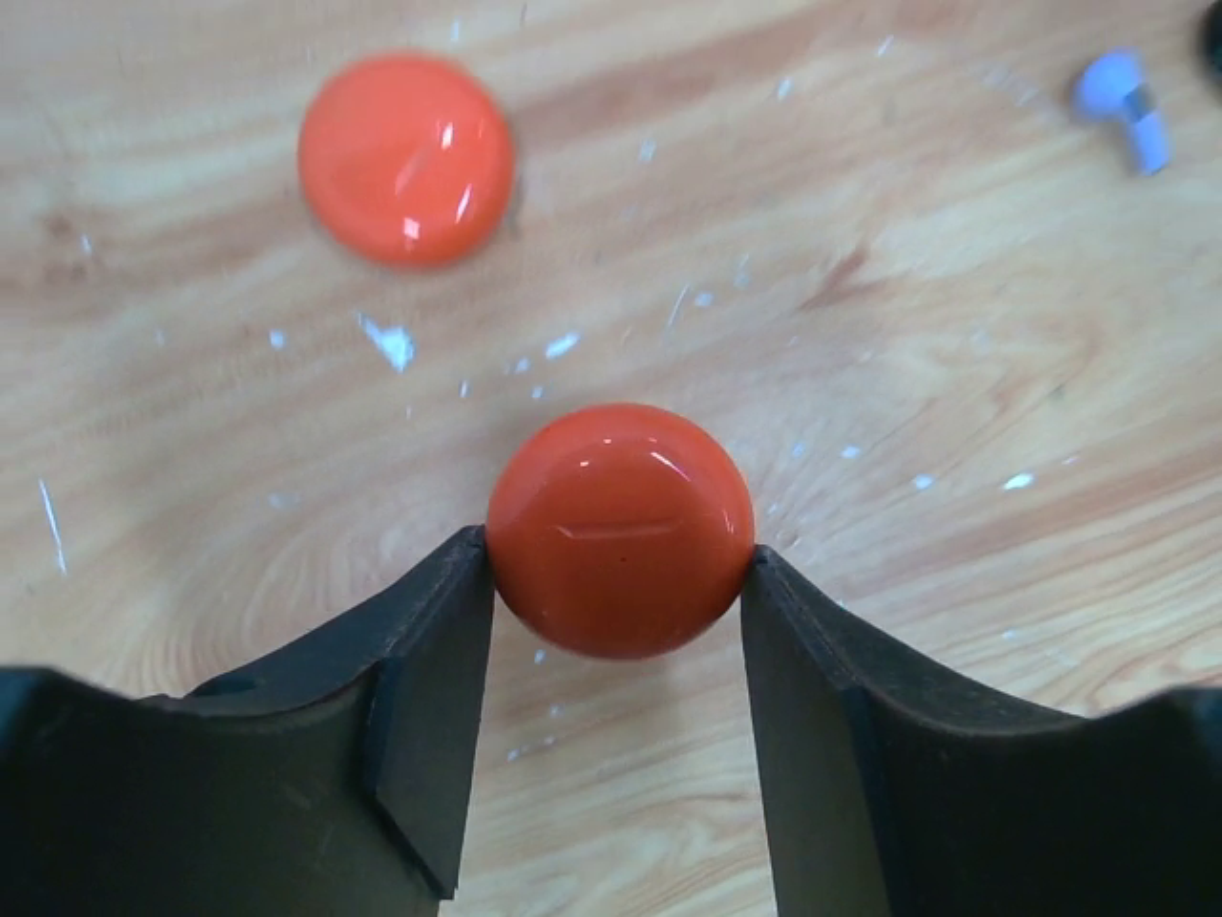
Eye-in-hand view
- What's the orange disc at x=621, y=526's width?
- 47 millimeters.
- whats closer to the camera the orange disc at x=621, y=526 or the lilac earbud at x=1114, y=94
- The orange disc.
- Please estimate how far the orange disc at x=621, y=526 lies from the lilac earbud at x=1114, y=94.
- 173 millimeters.
